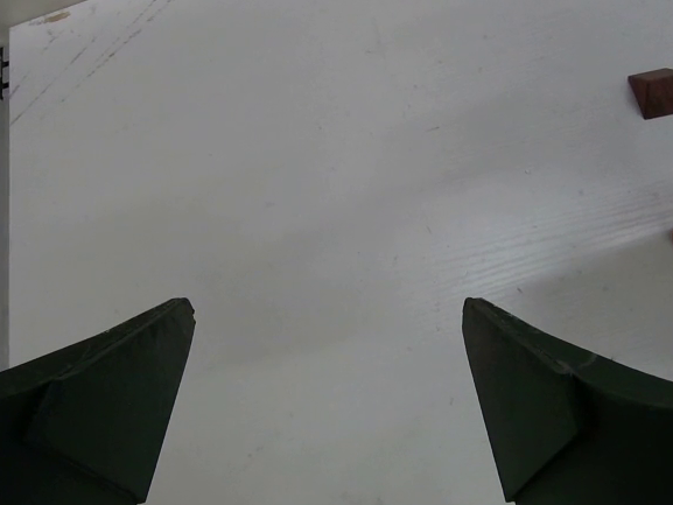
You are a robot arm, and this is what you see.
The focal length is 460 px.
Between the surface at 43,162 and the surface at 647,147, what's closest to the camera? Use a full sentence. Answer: Of the surface at 43,162 and the surface at 647,147, the shallower in depth is the surface at 647,147.
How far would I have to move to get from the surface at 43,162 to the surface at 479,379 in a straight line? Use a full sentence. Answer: Between the surface at 43,162 and the surface at 479,379, the distance is 0.464 metres.
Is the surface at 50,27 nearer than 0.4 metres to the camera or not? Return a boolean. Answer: False
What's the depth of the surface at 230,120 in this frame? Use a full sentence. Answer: The camera is separated from the surface at 230,120 by 0.414 metres.
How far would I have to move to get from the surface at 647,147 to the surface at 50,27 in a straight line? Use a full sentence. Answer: A string stretched from the surface at 647,147 to the surface at 50,27 would measure 0.586 metres.
